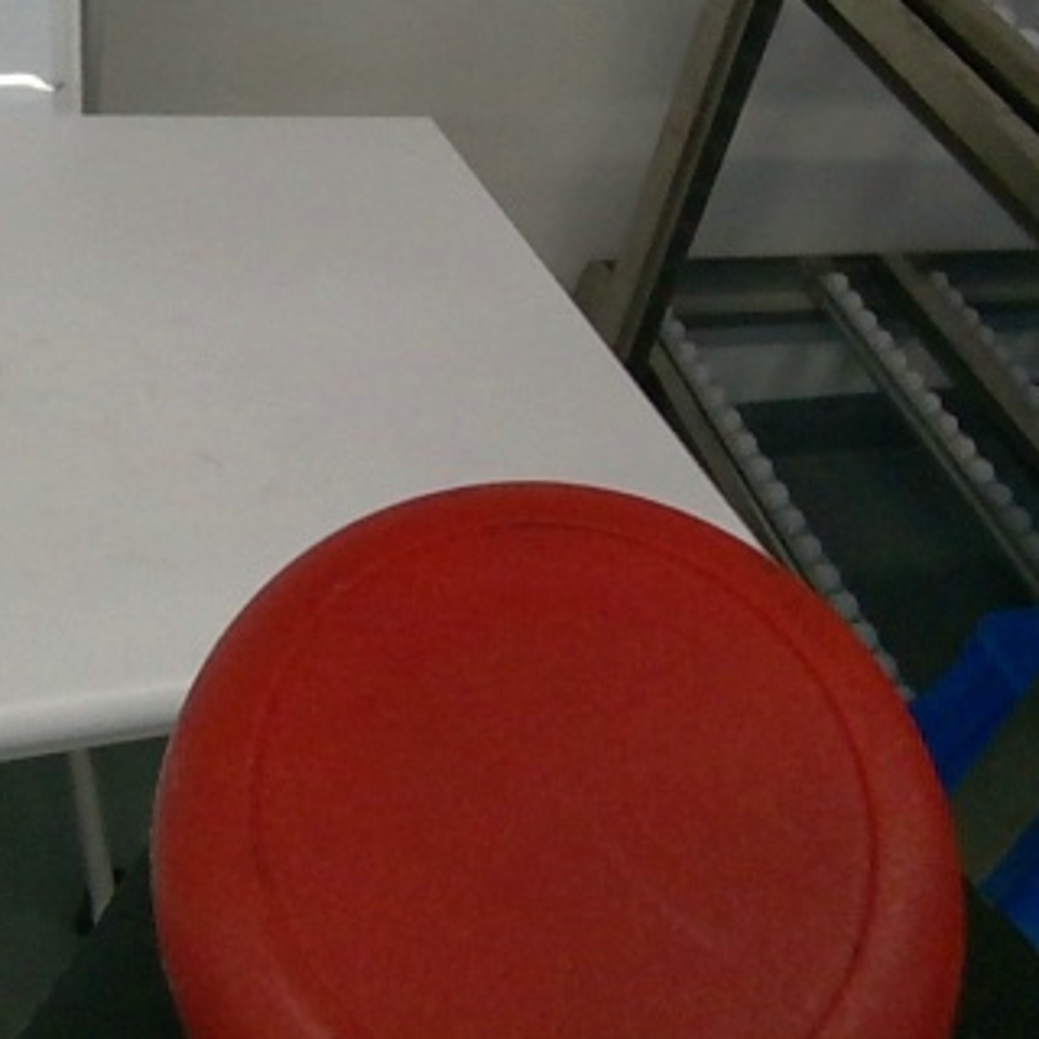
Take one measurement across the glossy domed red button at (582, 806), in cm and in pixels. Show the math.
Real span ~ 3.9 cm
Edges: (157, 806), (943, 806)
Apparent span = 943 - 157 = 786 px
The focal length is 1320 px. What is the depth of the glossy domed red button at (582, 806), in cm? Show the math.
Depth = focal length * real span / apparent span = 1320 * 3.9 / 786 = 6.5 cm
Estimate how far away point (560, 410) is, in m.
0.71
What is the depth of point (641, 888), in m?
0.06
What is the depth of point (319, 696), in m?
0.07
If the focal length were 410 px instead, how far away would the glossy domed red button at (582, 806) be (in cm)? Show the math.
Depth = focal length * real span / apparent span = 410 * 3.9 / 786 = 2.0 cm
